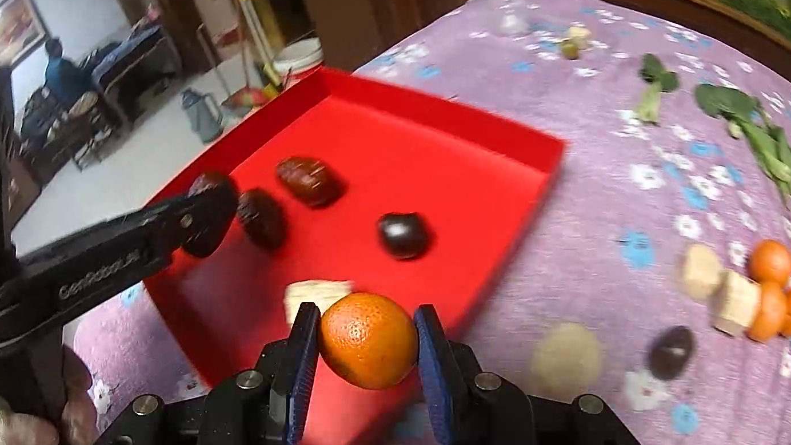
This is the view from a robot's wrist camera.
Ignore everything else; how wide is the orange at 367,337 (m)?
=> Maybe 0.033 meters.
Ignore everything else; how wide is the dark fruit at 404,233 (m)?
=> Maybe 0.027 meters.
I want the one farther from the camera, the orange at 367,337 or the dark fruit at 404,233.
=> The dark fruit lies farther out.
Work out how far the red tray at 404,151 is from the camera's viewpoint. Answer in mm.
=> The camera is 258 millimeters from the red tray at 404,151.
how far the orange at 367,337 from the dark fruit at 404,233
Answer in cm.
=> Close to 9.1 centimeters.
